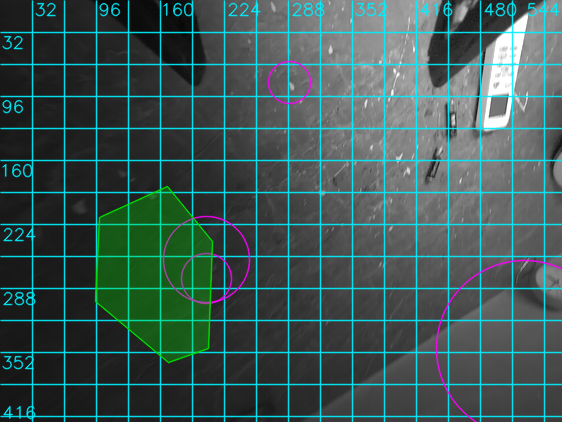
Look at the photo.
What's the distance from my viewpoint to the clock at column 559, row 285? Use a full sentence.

Seen from the camera, the clock at column 559, row 285 lies at a depth of 412mm.

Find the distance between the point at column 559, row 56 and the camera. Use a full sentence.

As far as I can tell, the point at column 559, row 56 is 309mm from the camera.

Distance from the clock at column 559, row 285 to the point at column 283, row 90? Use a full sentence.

Going straight from the point at column 283, row 90 to the clock at column 559, row 285 covers 660mm.

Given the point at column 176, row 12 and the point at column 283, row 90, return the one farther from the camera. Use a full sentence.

Comparing the point at column 176, row 12 with the point at column 283, row 90, the object at greater depth is the point at column 283, row 90.

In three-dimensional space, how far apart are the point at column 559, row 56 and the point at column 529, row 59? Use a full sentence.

The point at column 559, row 56 and the point at column 529, row 59 are 77mm apart.

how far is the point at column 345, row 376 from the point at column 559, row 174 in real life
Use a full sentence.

In the real scene, the point at column 559, row 174 and the point at column 345, row 376 are separated by 550mm, point to point.

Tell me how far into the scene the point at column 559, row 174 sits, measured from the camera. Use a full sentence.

Looking through the camera, the point at column 559, row 174 is about 391mm away.

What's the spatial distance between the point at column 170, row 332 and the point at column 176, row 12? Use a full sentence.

A straight line from the point at column 170, row 332 to the point at column 176, row 12 would be 266mm long.

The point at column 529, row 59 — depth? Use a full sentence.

The scene depth at the point at column 529, row 59 is 294mm.

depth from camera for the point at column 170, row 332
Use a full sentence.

The scene depth at the point at column 170, row 332 is 264mm.

